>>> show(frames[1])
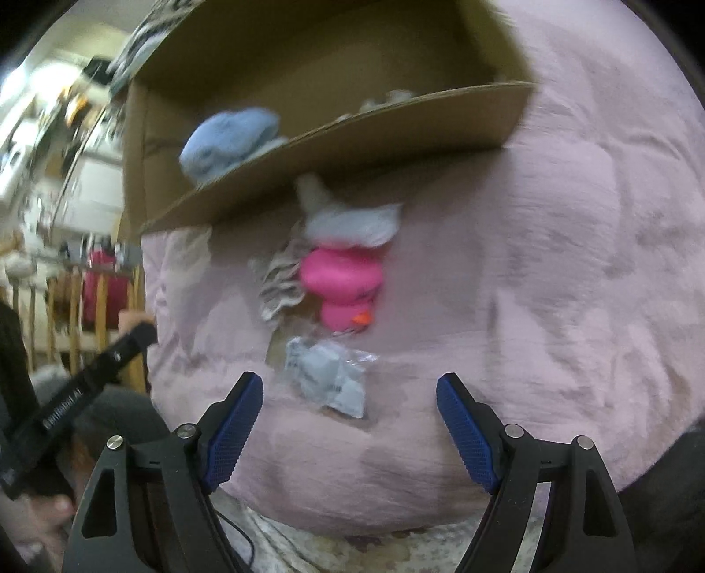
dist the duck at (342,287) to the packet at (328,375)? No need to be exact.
From the duck at (342,287) to the packet at (328,375) it is 48 mm.
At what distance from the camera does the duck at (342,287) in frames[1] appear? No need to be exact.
The duck at (342,287) in frames[1] appears at a camera distance of 132 mm.
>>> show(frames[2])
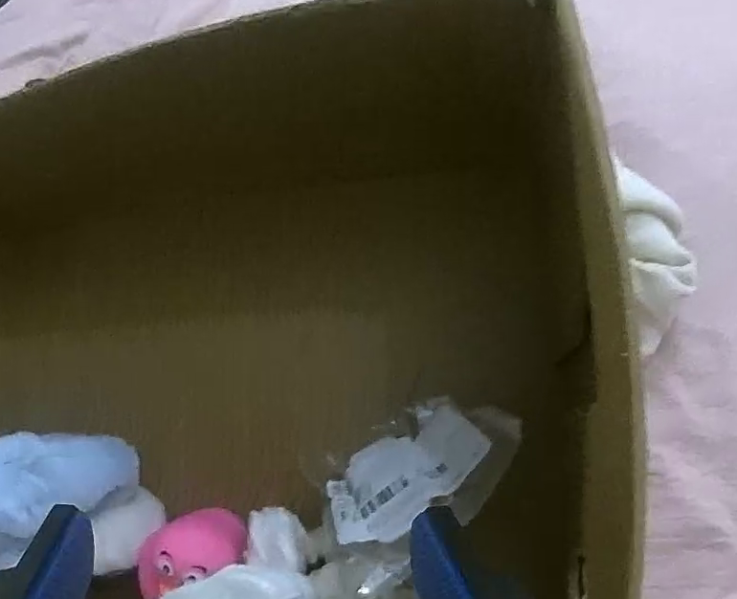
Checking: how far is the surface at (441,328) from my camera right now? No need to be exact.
The camera's distance to the surface at (441,328) comes out to 216 mm.
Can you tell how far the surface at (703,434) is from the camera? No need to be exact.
The range from the camera to the surface at (703,434) is 202 mm.
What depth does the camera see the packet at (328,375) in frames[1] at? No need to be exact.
The packet at (328,375) in frames[1] has a depth from the camera of 141 mm.
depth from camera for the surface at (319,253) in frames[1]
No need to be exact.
The camera is separated from the surface at (319,253) in frames[1] by 143 mm.
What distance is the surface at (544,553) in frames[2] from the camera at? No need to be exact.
The surface at (544,553) in frames[2] sits 181 mm from the camera.
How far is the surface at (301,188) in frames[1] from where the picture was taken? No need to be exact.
From the lens, the surface at (301,188) in frames[1] is about 156 mm away.
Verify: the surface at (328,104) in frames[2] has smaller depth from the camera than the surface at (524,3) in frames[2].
no
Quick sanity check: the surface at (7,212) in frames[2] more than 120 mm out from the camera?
yes
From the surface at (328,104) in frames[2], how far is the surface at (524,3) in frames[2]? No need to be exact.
A string stretched from the surface at (328,104) in frames[2] to the surface at (524,3) in frames[2] would measure 73 mm.
